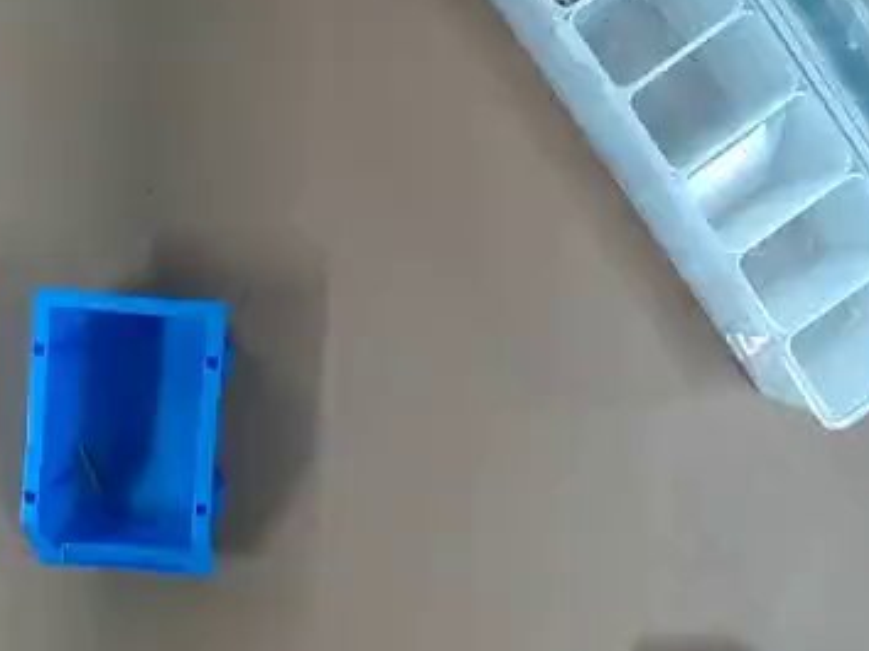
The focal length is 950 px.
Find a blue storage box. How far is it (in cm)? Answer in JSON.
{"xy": [126, 367], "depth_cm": 63.6}
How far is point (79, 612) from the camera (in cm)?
64.6
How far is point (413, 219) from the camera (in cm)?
63.1
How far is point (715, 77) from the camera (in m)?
0.60
